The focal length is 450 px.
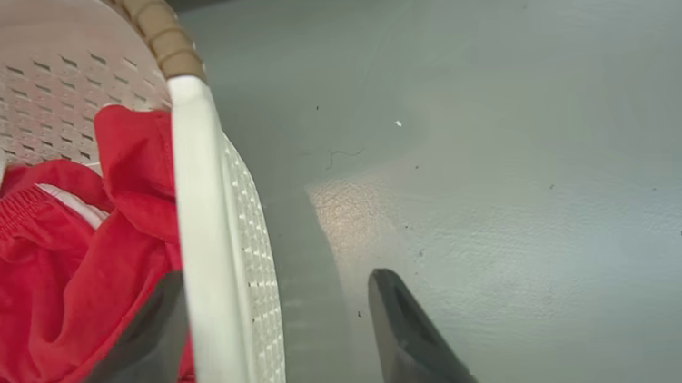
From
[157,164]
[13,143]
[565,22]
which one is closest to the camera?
[157,164]

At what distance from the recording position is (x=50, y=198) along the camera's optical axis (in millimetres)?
195

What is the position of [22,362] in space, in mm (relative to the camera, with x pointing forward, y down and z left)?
(172, 72, 138)

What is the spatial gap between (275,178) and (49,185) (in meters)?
0.114

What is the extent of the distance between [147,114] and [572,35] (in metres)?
0.213

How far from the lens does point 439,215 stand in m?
0.244

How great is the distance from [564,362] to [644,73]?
0.149 m

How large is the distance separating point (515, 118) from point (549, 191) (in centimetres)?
4.2

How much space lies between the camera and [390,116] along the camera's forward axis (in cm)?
25.8

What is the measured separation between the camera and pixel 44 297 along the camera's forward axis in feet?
0.580

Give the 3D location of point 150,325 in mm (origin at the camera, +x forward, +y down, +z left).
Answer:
(79, 25, 36)

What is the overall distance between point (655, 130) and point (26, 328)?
1.021 ft

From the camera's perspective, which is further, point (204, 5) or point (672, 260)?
point (204, 5)

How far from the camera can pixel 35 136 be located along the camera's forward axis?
212mm

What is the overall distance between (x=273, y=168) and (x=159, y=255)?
87 mm

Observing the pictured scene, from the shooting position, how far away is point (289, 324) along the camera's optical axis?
0.237m

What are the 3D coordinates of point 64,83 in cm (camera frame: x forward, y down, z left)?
(17.9, -4.4, 11.1)

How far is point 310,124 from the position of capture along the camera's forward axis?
0.858ft

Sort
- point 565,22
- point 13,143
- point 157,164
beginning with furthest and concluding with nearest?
point 565,22 > point 13,143 > point 157,164

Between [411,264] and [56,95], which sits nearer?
[56,95]

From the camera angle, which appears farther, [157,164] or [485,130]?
[485,130]

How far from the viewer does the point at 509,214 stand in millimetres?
241

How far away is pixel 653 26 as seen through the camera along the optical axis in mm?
252
